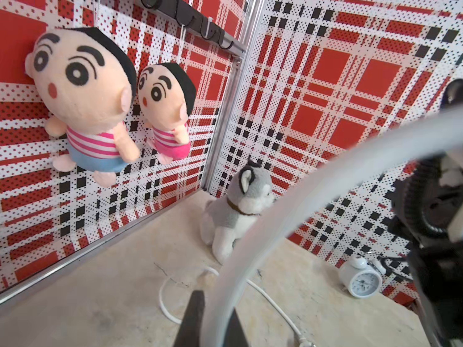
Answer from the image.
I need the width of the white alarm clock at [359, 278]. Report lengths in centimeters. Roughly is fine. 10 centimeters
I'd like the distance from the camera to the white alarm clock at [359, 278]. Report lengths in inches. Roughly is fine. 21 inches
